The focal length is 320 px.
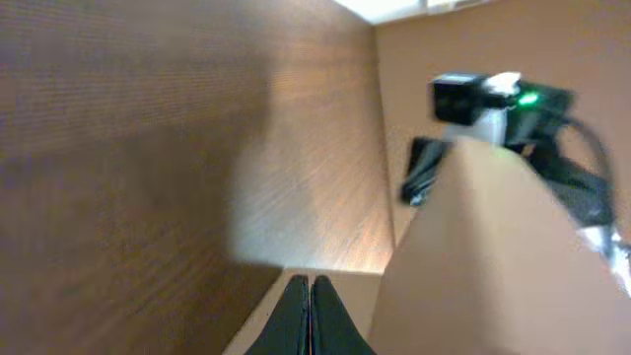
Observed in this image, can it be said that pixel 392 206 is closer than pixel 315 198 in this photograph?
No

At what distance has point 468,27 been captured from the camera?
0.815 meters

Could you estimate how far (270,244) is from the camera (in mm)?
297

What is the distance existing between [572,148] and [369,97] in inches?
19.04

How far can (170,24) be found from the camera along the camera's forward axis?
201 mm

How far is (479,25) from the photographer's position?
2.645ft

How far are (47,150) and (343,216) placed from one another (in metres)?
0.408

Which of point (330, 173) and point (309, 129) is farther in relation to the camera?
point (330, 173)

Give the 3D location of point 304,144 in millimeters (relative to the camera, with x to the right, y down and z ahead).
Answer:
(-15, -40, 382)

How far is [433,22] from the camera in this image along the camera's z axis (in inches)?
33.10

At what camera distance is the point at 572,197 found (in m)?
0.310

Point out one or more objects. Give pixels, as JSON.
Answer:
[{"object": "lid", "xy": [494, 266]}]

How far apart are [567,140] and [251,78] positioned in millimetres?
777

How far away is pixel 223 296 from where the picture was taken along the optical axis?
0.760ft

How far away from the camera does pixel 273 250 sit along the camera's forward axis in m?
0.302

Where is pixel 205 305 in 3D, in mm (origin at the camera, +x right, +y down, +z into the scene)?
(-75, 86, 215)

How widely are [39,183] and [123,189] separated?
0.122 feet

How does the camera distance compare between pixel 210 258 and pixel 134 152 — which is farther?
pixel 210 258
